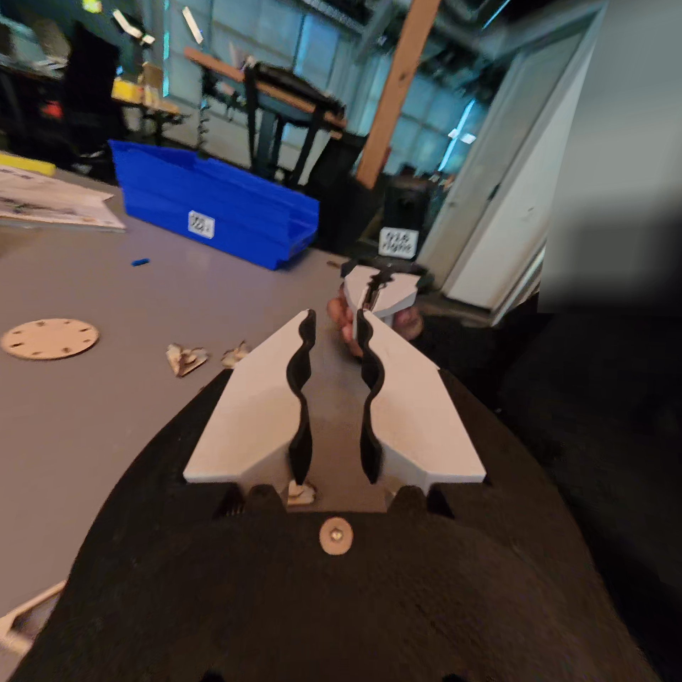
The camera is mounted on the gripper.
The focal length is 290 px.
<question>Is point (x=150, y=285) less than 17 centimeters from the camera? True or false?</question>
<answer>false</answer>
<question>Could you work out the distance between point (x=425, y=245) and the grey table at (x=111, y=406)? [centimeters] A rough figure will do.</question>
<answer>430</answer>
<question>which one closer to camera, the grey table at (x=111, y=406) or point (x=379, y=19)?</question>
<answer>grey table at (x=111, y=406)</answer>
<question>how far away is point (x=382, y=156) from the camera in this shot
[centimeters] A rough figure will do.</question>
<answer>252</answer>
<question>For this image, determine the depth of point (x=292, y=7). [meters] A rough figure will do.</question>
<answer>4.91</answer>
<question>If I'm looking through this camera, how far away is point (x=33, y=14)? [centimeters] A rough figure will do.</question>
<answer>220</answer>
